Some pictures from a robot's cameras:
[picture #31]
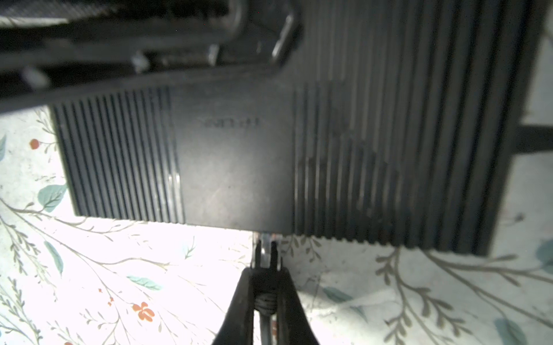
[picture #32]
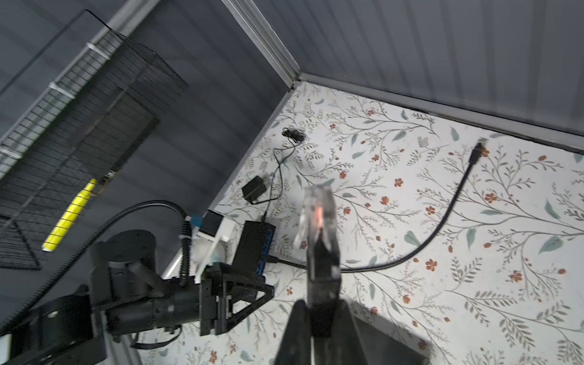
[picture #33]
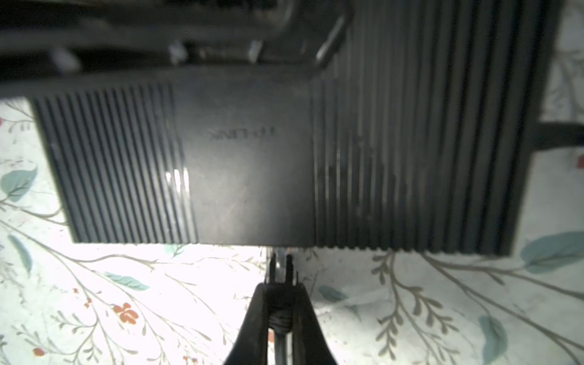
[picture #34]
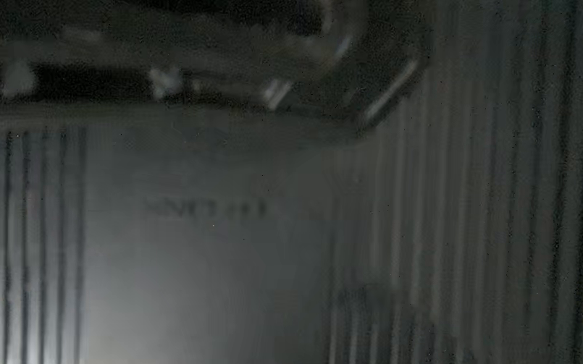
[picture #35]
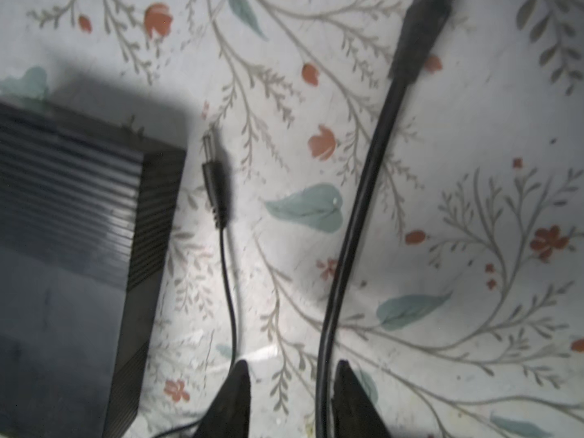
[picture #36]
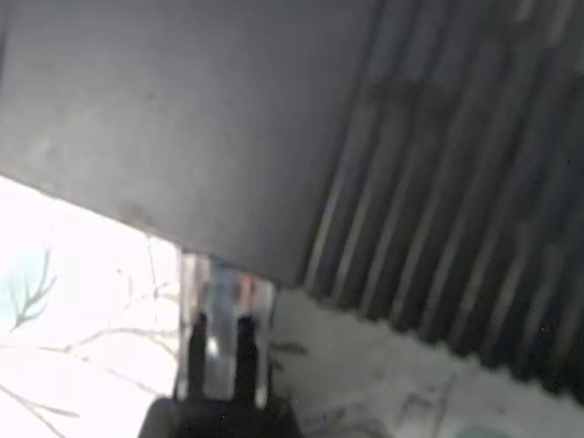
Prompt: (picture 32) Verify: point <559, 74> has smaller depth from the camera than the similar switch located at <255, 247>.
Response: yep

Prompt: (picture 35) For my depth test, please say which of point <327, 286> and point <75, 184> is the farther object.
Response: Probably point <327, 286>.

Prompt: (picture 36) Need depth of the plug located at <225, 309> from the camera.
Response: Maybe 84 mm.

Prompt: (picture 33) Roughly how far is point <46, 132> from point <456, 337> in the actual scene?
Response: Straight line: 176 mm.

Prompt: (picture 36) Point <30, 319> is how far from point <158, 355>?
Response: I'd say 24 mm.

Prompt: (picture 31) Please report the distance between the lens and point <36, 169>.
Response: About 118 mm.

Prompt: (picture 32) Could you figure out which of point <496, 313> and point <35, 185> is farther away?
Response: Point <35, 185>, I'd say.

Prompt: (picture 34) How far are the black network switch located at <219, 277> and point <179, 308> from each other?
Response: Around 8 mm, point to point.

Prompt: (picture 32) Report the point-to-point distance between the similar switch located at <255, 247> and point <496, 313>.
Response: 416 mm

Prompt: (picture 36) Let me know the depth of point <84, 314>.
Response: Point <84, 314> sits about 103 mm away.

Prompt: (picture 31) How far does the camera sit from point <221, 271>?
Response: The camera is 103 mm from point <221, 271>.

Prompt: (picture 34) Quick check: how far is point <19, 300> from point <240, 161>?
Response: It's about 42 mm.

